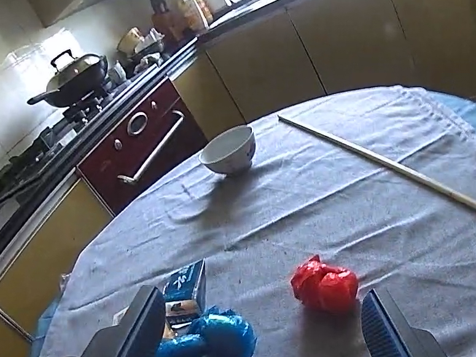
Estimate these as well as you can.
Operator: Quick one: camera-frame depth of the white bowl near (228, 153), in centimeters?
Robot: 67.0 cm
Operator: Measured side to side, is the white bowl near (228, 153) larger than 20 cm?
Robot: no
